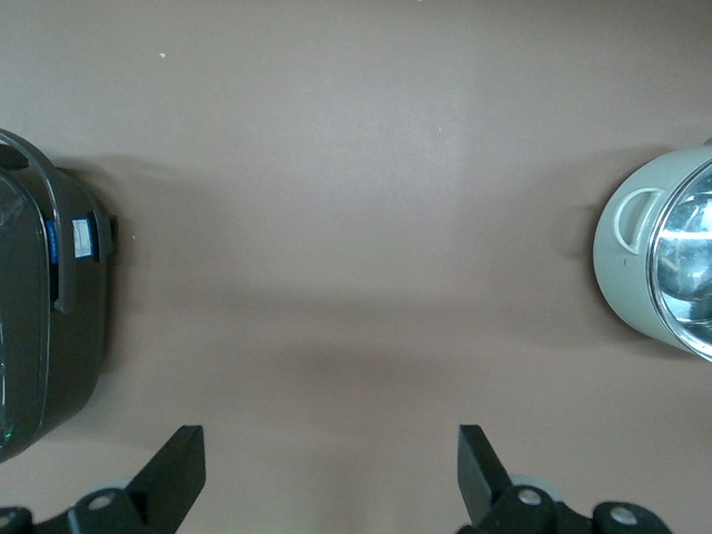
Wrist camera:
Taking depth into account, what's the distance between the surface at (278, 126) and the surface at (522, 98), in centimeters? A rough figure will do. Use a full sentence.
The direct distance between the surface at (278, 126) and the surface at (522, 98) works out to 32 cm.
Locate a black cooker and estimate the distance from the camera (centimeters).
(76, 339), 52 cm
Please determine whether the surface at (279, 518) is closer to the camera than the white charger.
I don't see the white charger anywhere in the frame.
